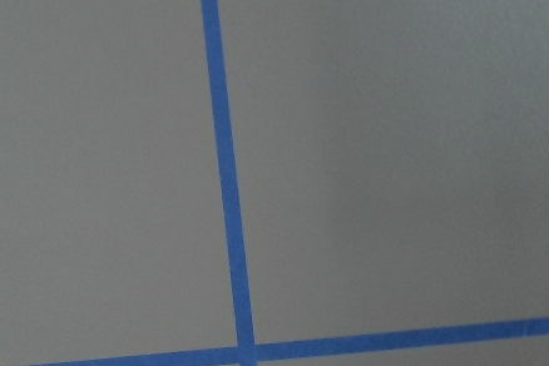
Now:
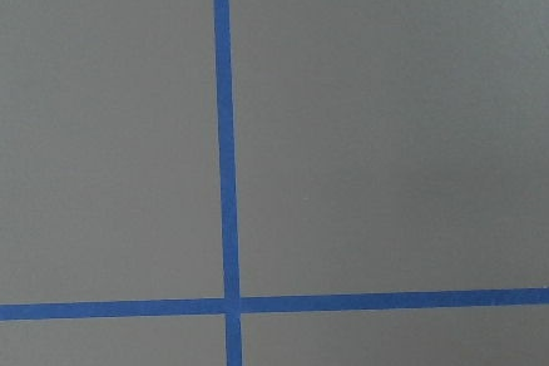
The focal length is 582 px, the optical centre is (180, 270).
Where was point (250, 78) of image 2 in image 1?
[250, 103]
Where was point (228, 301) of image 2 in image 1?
[242, 349]
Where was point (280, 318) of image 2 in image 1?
[300, 365]
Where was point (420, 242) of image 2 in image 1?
[444, 273]
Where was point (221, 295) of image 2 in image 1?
[233, 343]
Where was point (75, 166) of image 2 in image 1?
[63, 209]
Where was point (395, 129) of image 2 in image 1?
[409, 152]
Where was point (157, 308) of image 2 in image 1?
[164, 363]
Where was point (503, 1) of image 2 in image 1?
[512, 11]
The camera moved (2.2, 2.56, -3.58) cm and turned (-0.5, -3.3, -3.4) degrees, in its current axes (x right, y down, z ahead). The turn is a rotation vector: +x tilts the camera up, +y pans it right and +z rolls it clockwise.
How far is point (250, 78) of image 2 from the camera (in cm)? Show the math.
Match in image 1: (250, 103)
Lens distortion: small
Without the rotation = (250, 103) rotated by (0.5, 3.3, 3.4) degrees = (295, 101)
Shift in x = 295 - 250 = 45 px
Pixels from centre = 295 - 180 = 115 px
Depth = (focal length * move right - pixels from centre * move ahead) / shift = (582 * 2.2 - 115 * (-3.58)) / 45 = (1280.4 - (-411.7)) / 45 = 1692.1 / 45 = 37.6 cm
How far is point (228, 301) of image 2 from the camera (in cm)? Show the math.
Match in image 1: (242, 349)
Lens distortion: small
Without the rotation = (242, 349) rotated by (0.5, 3.3, 3.4) degrees = (271, 349)
Shift in y = 349 - 301 = 48 px
Pixels from centre = 349 - 270 = 79 px
Depth = (focal length * move down - pixels from centre * move ahead) / shift = (582 * 2.56 - 79 * (-3.58)) / 48 = (1489.92 - (-282.82)) / 48 = 1772.74 / 48 = 36.9 cm
